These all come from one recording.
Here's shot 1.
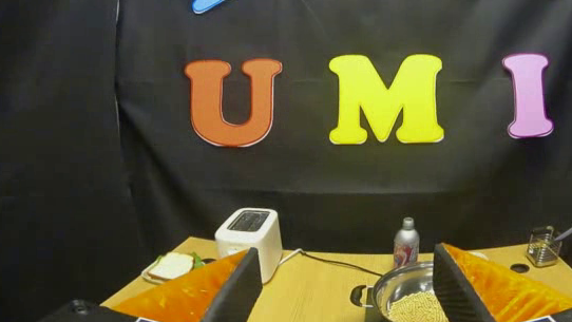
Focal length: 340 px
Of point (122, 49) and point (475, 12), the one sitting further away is point (122, 49).
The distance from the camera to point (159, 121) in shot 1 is 37 inches.
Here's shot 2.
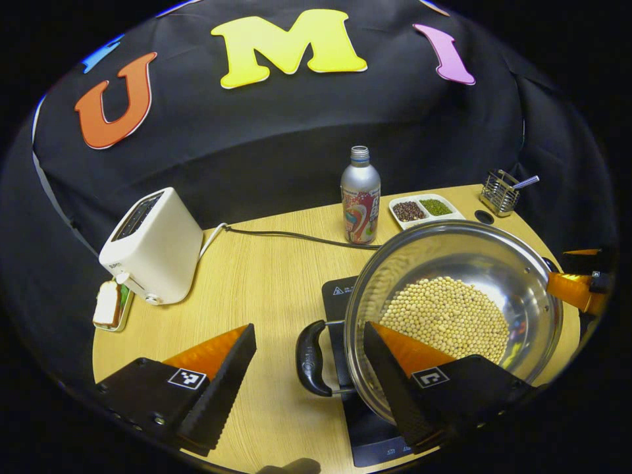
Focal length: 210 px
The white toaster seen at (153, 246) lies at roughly 9 inches from the camera.
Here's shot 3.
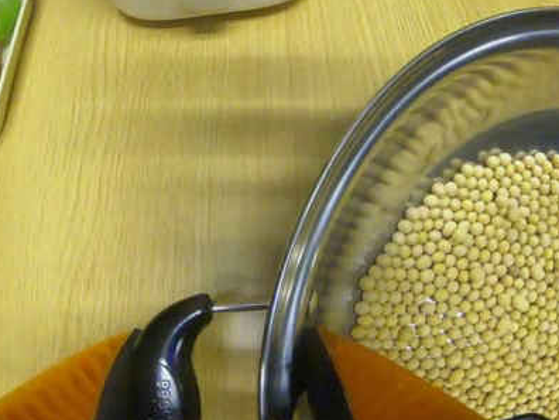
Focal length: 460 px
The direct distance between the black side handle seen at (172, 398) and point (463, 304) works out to 5 inches.
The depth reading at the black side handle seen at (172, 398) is 5 inches.
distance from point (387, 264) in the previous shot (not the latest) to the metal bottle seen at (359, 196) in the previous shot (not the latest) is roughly 5 inches
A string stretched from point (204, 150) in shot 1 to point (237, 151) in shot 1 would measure 4 inches.
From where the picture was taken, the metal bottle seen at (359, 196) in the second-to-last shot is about 10 inches away.
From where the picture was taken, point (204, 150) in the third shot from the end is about 37 inches away.
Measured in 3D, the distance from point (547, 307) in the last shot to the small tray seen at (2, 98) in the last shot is 12 inches.
